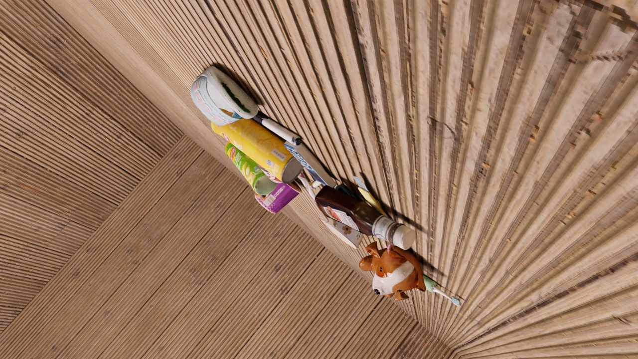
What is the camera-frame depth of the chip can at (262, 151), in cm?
94.7
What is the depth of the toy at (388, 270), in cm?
100.4
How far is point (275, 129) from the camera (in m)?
0.819
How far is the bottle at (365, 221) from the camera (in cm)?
79.5
